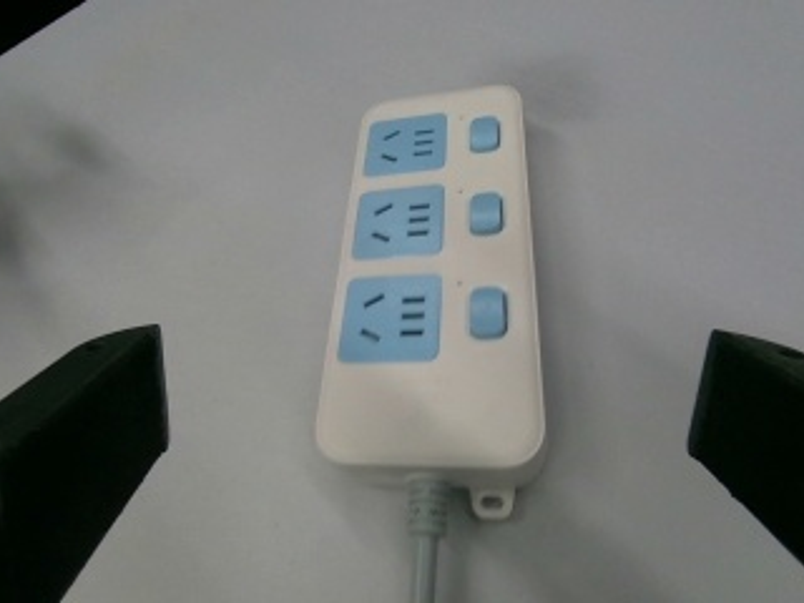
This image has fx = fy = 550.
is the power strip narrow enough for a gripper opening of 100 mm?
Answer: Yes
What 3D move in camera directions (left/right, up/down, forward/back) takes the switch @ (488, 302) to the position of the power strip @ (433, 415)? Give it in millimeters. Positive means right and down and forward.
Answer: [-20, 34, -15]
